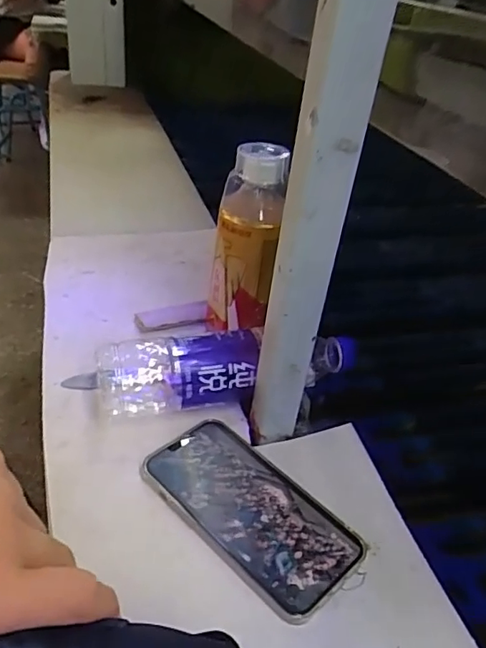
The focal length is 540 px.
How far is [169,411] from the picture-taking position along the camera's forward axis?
453 millimetres

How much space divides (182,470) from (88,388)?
0.435 feet

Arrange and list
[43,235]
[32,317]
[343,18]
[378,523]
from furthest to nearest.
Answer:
[43,235]
[32,317]
[378,523]
[343,18]

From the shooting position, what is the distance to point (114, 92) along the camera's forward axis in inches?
54.17

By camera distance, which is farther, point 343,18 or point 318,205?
point 318,205

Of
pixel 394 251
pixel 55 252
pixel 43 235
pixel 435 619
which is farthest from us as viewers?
pixel 43 235

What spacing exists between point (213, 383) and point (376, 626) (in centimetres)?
20.9

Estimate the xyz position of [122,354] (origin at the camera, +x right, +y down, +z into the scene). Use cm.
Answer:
(-9.6, 2.5, 42.7)

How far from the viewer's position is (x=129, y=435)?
428 millimetres

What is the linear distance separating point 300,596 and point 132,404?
0.691 ft

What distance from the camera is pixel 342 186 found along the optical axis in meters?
0.329

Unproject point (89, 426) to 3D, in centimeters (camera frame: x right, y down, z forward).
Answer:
(-12.8, 8.5, 43.7)

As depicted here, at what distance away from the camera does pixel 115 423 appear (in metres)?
0.440

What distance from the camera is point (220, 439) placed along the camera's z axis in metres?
0.427

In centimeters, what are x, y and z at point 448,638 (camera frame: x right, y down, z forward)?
(12.8, 19.6, 32.6)

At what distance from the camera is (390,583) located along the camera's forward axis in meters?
0.355

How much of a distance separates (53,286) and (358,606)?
452 millimetres

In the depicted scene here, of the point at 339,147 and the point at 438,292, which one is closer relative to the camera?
the point at 339,147

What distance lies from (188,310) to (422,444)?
289 mm

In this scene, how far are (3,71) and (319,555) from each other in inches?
109.92

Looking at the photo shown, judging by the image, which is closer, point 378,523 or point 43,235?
point 378,523

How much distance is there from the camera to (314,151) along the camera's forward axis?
1.040 ft

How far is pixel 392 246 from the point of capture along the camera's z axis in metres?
0.976
